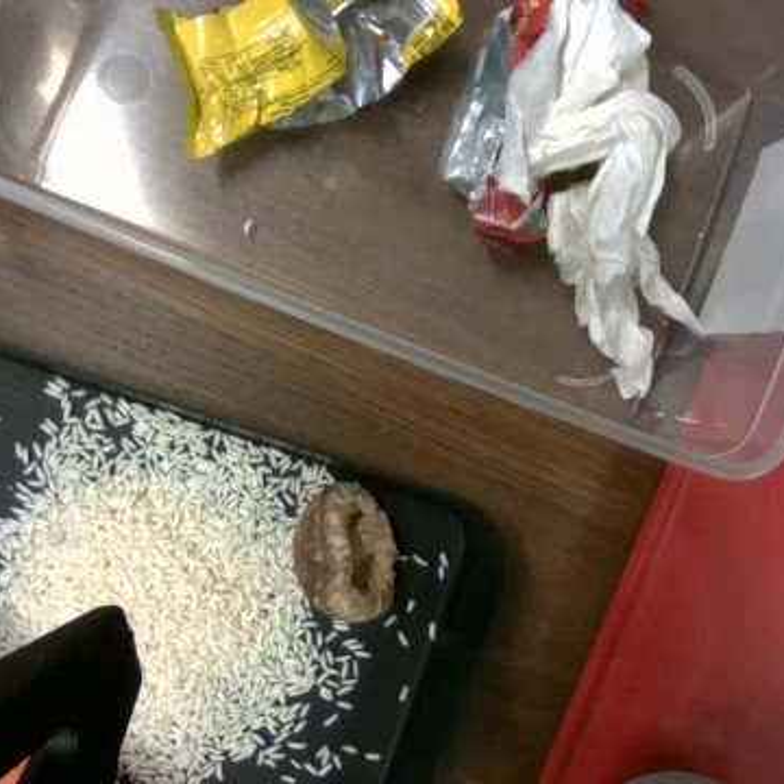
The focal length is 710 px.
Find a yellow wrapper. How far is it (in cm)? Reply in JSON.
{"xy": [258, 51], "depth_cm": 25.0}
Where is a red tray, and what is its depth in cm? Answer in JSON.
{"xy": [761, 552], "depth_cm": 30.7}
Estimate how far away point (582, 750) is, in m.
0.295
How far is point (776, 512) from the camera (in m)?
0.308
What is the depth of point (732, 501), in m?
0.305
